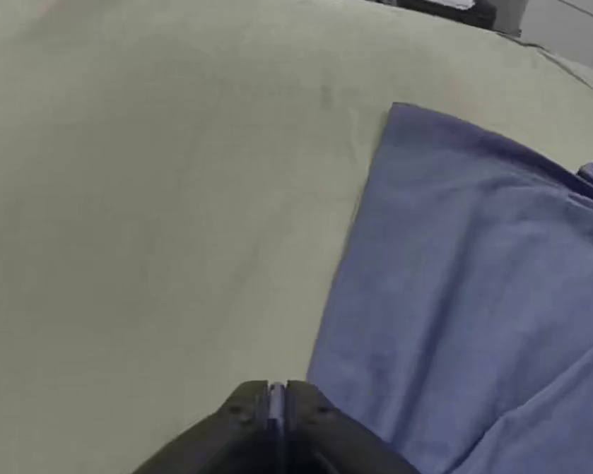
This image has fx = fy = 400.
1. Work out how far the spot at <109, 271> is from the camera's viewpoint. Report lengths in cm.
About 19.5 centimetres.
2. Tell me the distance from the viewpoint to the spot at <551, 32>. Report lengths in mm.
About 2394 millimetres.
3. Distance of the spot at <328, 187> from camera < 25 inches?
Yes.
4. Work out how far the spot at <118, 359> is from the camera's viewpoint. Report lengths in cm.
About 16.3 centimetres.
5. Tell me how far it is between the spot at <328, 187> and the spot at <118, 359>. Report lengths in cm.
About 17.5 centimetres.
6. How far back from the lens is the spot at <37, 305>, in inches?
About 6.8 inches.
